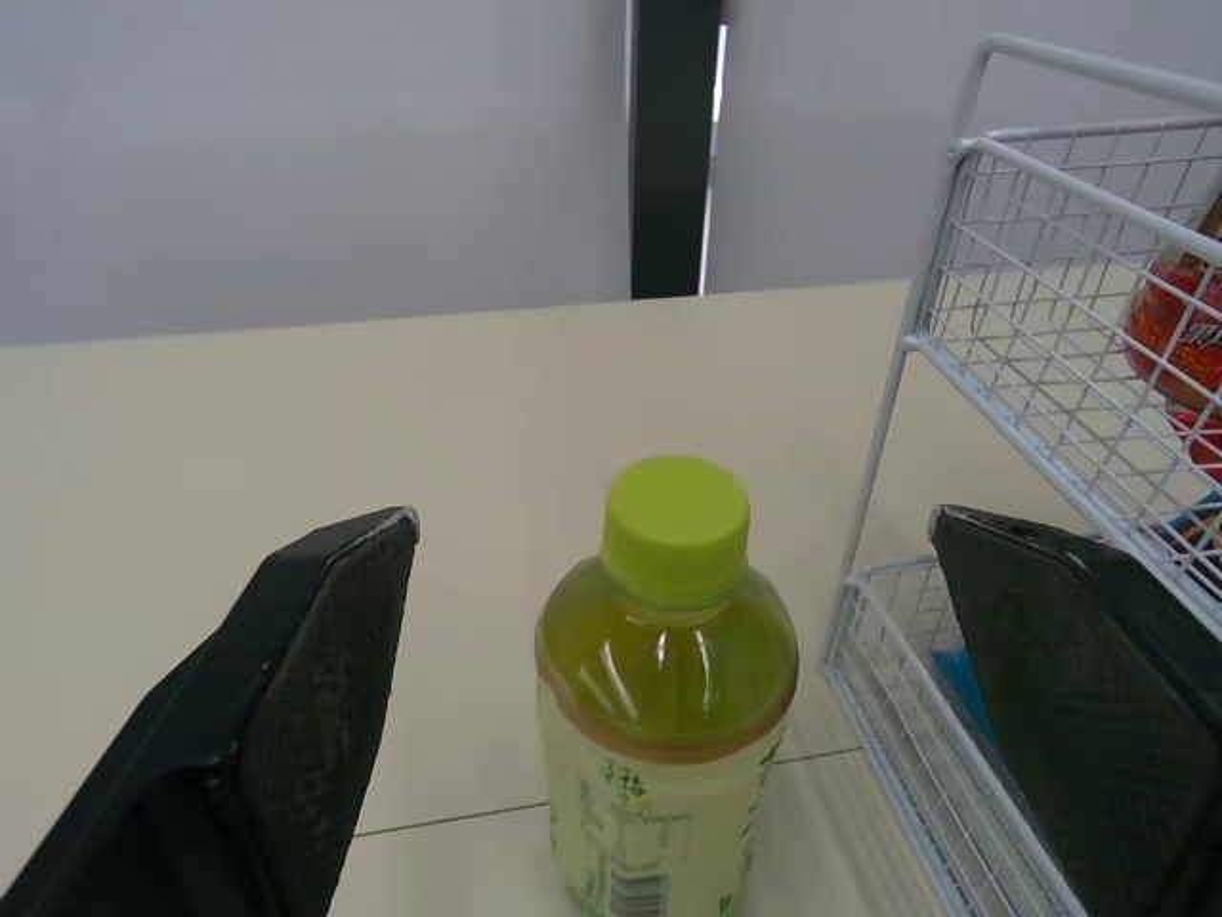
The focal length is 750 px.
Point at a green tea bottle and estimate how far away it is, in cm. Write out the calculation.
Location: (667, 711)
Edge pixels: (539, 685), (797, 685)
Size in pixels = 797 - 539 = 258 px
Actual size ≈ 6.0 cm
Depth = focal length · actual size / size in pixels = 750 · 6.0 / 258 = 17.4 cm
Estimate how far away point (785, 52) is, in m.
0.626
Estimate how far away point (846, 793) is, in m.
0.269
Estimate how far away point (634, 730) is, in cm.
16.1
